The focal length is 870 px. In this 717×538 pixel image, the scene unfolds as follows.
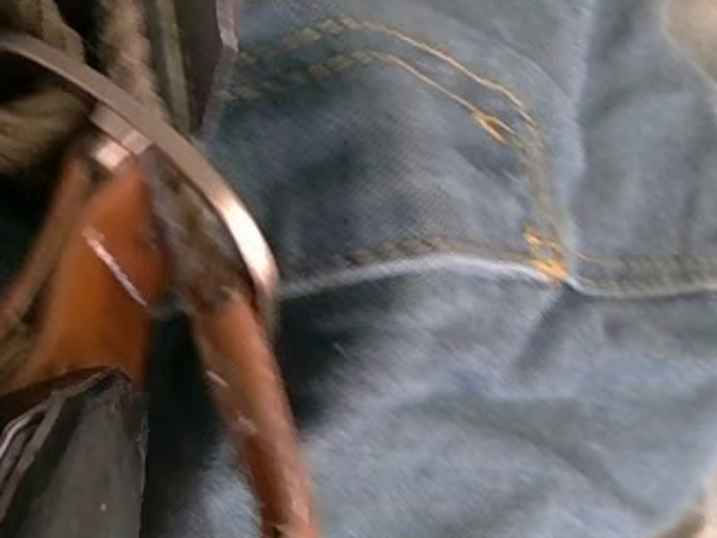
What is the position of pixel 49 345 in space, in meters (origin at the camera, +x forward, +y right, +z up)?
(0.089, -0.032, -0.008)

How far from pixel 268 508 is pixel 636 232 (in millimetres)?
136

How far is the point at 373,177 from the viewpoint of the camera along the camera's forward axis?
13.6 cm

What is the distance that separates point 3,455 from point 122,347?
32mm

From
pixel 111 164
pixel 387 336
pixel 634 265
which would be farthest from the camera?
pixel 634 265

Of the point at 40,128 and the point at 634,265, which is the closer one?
the point at 40,128

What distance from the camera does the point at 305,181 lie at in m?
0.13

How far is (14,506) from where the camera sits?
63mm

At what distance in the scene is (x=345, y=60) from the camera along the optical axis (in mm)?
140

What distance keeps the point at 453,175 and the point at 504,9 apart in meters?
0.05

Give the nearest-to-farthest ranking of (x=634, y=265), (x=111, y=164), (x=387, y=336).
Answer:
(x=111, y=164) → (x=387, y=336) → (x=634, y=265)

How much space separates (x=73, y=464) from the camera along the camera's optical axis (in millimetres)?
70

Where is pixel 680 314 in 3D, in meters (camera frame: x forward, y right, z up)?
(0.212, 0.078, -0.011)

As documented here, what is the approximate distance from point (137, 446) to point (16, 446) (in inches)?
0.92

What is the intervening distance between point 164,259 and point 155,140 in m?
0.01

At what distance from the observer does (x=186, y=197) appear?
9.4cm

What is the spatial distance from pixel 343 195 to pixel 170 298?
1.35 inches

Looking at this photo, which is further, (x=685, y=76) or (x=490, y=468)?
(x=685, y=76)

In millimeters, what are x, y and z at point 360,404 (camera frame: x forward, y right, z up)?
(137, 0, -21)

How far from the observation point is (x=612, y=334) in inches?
7.74

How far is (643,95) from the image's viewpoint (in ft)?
0.72

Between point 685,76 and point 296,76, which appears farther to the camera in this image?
point 685,76

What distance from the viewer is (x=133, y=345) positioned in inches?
3.94
